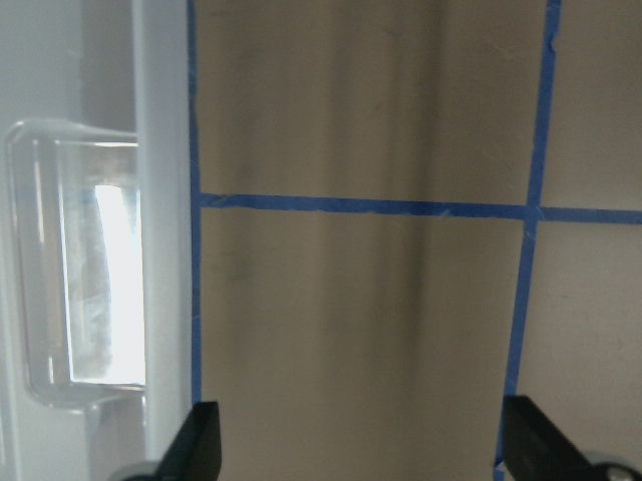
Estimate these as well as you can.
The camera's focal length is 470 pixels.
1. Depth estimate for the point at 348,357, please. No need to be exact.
35 centimeters
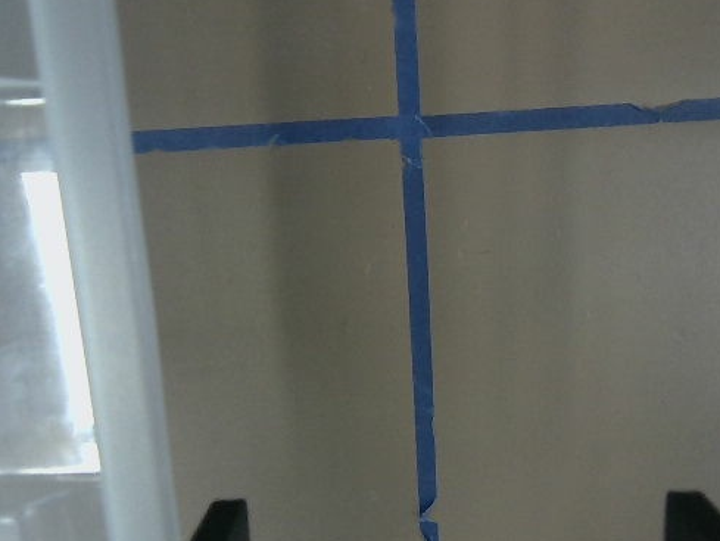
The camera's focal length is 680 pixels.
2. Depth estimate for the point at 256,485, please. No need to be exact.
36 centimeters
